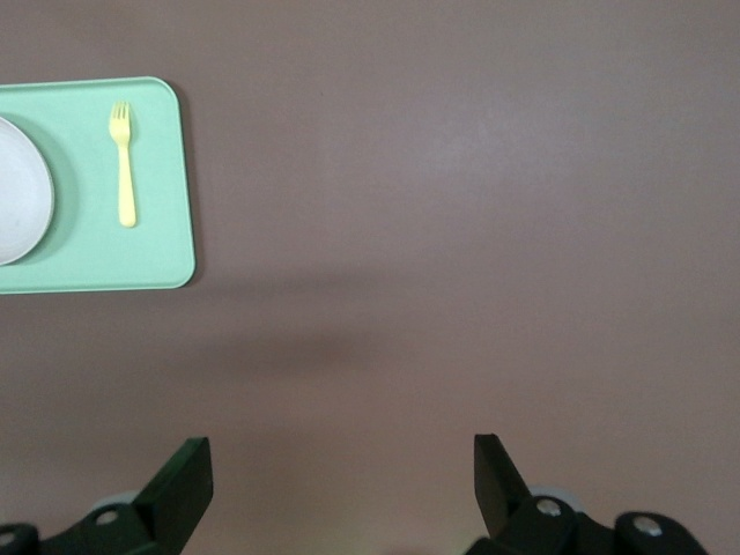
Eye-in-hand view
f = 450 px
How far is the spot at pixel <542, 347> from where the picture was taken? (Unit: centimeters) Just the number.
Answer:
58.4
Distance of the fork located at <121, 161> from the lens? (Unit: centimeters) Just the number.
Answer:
57.1
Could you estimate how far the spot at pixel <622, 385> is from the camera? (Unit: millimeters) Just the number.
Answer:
586
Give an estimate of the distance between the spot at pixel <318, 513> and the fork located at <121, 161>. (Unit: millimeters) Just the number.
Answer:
554
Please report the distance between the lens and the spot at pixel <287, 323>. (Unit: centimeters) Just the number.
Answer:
59.9
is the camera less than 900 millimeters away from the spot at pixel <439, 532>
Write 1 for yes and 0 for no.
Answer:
1
